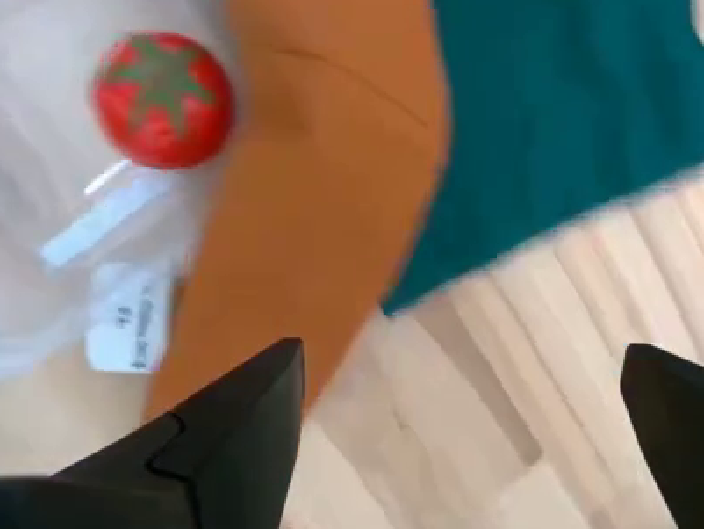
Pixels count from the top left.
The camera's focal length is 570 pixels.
Which is the far one, point (643, 334) or point (136, 25)?
(1) point (643, 334)
(2) point (136, 25)
Answer:
(1) point (643, 334)
What's the as-the-crow-flies distance from point (136, 25) to point (211, 464)?
(1) 0.170 meters
(2) 0.256 meters
Answer:
(2) 0.256 meters
What's the additional depth of point (85, 318) compared with point (143, 153)?
(1) 0.024 meters
(2) 0.047 meters
Answer:
(2) 0.047 meters
Compute the depth of point (518, 60) in camera coordinates.
(1) 1.271 meters
(2) 0.290 meters
(3) 0.607 meters
Answer:
(2) 0.290 meters
What's the depth to point (211, 464)?
(1) 0.030 meters
(2) 0.065 meters
Answer:
(2) 0.065 meters
